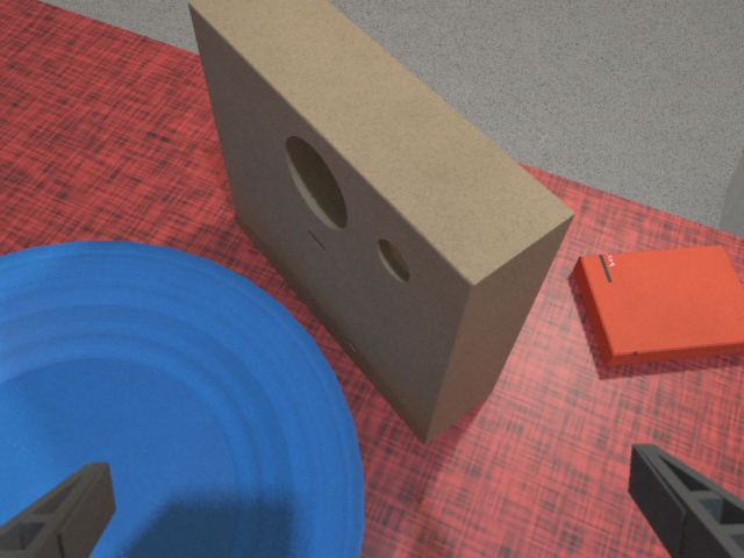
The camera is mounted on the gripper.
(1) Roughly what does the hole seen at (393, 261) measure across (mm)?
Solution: 17
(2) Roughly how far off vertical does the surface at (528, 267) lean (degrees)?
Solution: 0
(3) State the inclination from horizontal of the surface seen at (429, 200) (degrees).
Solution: 0
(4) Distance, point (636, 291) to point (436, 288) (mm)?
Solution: 169
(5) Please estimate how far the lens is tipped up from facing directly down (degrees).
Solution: 32
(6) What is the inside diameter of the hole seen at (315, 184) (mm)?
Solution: 37
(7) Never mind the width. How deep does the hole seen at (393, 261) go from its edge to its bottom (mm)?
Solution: 5
